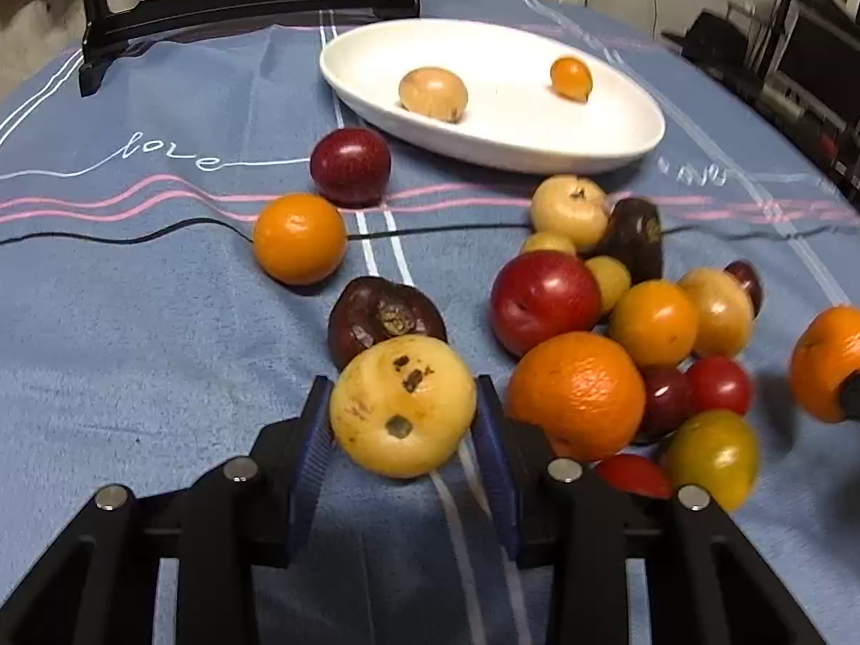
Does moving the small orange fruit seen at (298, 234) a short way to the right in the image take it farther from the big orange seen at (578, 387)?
no
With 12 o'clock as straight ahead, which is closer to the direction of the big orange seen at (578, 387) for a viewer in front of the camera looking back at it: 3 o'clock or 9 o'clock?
9 o'clock
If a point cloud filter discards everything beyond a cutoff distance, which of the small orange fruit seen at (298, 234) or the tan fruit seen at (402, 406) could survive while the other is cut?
the tan fruit
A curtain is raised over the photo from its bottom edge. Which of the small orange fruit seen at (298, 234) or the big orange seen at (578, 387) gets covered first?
the big orange
